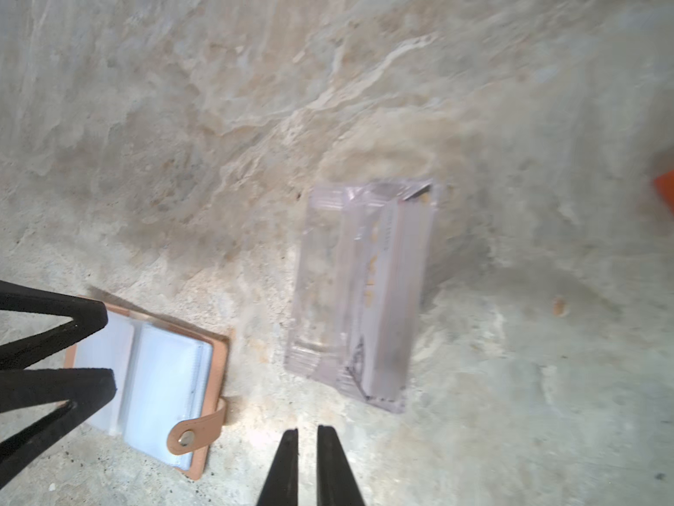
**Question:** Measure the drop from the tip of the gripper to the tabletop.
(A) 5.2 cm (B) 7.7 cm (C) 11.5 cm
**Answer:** C

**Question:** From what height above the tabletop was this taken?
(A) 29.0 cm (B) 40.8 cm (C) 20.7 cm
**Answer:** C

